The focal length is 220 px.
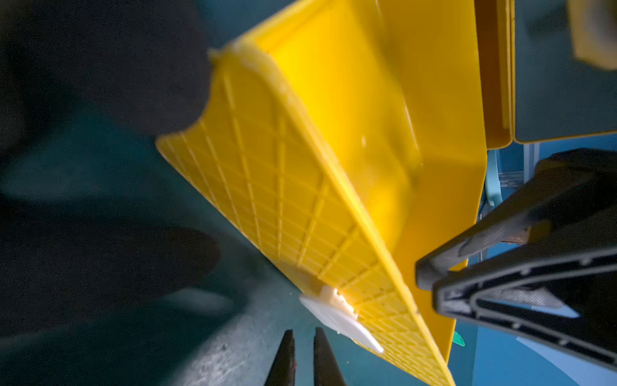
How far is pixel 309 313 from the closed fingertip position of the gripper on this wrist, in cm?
3.3

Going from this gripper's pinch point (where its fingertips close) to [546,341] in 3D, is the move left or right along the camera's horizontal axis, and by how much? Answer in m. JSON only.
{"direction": "right", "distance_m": 0.088}

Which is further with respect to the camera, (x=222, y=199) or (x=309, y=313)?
(x=309, y=313)

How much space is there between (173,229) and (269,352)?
0.242 feet

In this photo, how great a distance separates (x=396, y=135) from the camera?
187mm

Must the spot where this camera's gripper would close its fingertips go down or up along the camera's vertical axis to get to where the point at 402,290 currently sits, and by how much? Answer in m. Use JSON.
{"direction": "up", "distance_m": 0.029}

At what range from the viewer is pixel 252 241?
9.7cm

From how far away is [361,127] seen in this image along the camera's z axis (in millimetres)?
150

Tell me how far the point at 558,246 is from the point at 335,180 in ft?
0.311

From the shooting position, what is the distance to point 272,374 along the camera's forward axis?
6.8cm

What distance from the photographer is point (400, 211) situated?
0.645ft

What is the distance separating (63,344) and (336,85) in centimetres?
15.3

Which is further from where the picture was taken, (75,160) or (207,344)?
(207,344)

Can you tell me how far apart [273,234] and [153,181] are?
0.044 meters

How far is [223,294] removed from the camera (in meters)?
0.091

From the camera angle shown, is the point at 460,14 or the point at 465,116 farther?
the point at 465,116

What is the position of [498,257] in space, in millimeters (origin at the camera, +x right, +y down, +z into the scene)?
(78, 19, 85)

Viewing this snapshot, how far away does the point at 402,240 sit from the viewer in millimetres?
194

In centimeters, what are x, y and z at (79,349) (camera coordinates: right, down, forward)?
(-6.7, 4.0, 6.3)

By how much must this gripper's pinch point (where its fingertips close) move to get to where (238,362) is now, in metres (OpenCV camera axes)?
(-0.030, 0.015, 0.001)

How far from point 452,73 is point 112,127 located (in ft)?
0.690

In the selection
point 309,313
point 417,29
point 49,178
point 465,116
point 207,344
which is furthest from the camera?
point 465,116

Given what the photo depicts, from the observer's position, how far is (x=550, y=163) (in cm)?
9.9

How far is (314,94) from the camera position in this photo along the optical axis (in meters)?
0.118

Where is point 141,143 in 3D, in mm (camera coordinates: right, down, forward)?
(-54, -19, 71)

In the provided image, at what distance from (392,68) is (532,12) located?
86 mm

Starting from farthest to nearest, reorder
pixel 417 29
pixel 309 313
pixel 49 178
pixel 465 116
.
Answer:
pixel 465 116 → pixel 417 29 → pixel 309 313 → pixel 49 178
